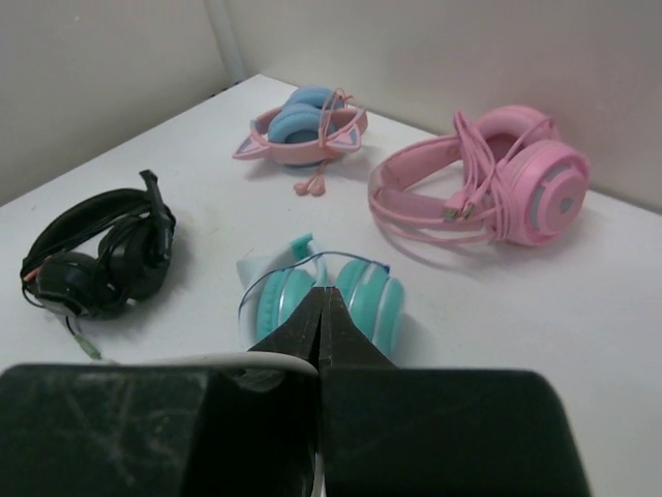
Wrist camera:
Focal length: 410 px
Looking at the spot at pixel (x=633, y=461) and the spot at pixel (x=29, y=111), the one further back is the spot at pixel (x=29, y=111).
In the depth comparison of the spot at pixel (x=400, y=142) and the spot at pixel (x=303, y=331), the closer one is the spot at pixel (x=303, y=331).
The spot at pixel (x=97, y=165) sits 25 in from the camera.
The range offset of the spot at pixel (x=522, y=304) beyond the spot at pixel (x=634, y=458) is 4 in.
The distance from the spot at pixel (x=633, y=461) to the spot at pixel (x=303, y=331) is 12 in.
